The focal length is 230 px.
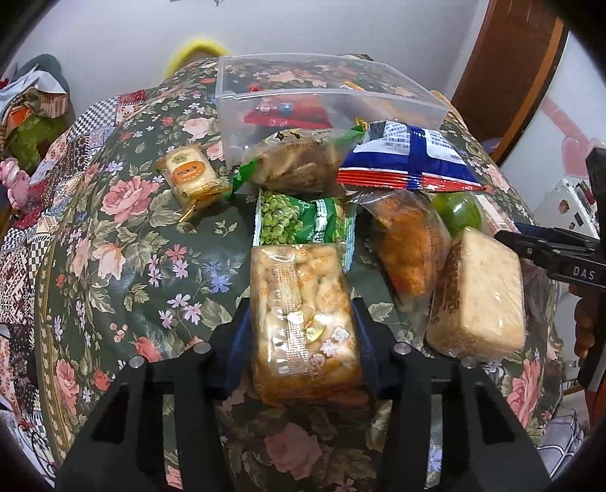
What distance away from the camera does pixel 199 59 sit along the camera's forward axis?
905 millimetres

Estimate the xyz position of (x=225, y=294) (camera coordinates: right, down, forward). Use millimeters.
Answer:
(-50, 32, 141)

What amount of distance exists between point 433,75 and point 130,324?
2.355 m

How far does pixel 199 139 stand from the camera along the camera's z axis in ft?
0.763

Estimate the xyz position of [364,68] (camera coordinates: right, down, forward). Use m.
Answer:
(0.092, -0.268, 0.271)

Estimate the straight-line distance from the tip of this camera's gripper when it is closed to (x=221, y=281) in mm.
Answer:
57

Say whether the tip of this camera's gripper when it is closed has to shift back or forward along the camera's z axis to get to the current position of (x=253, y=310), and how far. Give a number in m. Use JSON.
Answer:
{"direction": "back", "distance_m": 0.029}

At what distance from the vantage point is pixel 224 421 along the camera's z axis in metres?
0.103

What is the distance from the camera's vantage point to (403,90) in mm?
259

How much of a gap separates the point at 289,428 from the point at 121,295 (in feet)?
0.468

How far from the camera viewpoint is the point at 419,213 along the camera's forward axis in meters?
0.122

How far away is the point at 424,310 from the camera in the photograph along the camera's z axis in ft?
0.410

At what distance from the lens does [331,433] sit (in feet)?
0.301

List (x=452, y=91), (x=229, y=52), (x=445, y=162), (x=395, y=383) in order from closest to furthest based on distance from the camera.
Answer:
(x=395, y=383) < (x=445, y=162) < (x=229, y=52) < (x=452, y=91)

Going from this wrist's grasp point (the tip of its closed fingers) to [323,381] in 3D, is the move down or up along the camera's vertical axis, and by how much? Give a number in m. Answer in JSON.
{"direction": "down", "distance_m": 0.023}

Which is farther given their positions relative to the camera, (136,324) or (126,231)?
(126,231)

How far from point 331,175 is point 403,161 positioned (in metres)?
0.054

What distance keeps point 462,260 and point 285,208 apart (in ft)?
0.371

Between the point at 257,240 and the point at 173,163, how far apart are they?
0.125 m

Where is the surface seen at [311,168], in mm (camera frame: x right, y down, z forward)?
(5, -52, 153)

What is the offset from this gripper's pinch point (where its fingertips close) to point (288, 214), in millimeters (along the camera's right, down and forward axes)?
(-10, -53, 14)

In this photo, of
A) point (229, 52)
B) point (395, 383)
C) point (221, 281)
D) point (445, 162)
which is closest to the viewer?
point (395, 383)

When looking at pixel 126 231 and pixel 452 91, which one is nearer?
pixel 126 231

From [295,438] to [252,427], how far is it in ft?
0.086

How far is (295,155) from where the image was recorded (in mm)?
148

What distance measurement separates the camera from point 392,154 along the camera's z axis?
0.403 ft
